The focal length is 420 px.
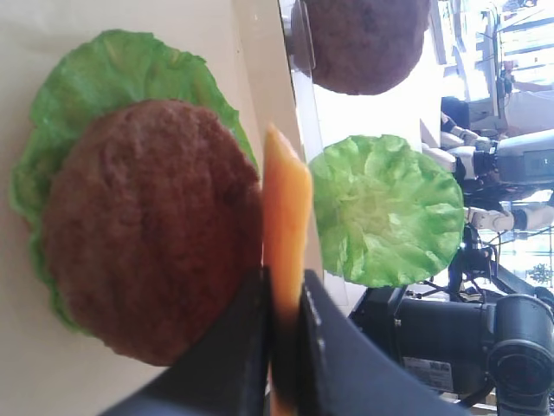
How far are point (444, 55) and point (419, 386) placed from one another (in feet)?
4.074

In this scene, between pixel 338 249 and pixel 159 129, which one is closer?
pixel 159 129

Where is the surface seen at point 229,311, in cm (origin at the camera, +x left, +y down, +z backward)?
(1.0, 2.6, -9.2)

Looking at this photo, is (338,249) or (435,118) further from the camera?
(435,118)

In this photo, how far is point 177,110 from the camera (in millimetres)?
137

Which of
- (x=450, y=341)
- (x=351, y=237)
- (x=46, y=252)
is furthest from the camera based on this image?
(x=450, y=341)

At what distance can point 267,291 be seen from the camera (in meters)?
0.102

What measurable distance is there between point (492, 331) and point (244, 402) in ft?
1.453

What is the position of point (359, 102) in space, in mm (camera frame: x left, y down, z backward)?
(-83, -88, -432)

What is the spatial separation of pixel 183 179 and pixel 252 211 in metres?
0.039

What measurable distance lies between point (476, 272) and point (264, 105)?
353.3 cm

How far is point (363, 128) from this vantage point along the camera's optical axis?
441mm

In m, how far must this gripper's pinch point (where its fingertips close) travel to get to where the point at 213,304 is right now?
0.041

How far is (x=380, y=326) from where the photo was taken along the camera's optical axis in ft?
1.512

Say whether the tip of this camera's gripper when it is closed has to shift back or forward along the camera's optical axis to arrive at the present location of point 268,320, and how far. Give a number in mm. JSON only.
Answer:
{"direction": "back", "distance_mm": 23}

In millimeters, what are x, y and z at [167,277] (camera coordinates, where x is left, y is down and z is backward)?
(35, 28, -134)

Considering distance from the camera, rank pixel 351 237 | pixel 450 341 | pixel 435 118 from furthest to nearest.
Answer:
pixel 435 118
pixel 450 341
pixel 351 237

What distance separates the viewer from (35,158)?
0.402 feet

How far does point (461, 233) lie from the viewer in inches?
11.38

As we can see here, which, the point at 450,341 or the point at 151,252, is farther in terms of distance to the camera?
the point at 450,341

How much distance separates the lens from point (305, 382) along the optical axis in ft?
0.281

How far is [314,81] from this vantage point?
0.295 meters

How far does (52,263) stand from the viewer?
112 millimetres

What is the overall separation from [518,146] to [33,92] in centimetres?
146.3

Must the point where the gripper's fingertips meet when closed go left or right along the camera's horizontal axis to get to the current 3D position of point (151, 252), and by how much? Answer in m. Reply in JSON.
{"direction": "left", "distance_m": 0.039}

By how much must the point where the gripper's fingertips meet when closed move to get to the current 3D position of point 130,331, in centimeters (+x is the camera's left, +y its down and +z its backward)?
(4.4, 1.3, -0.2)

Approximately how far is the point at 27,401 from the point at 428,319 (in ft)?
1.347
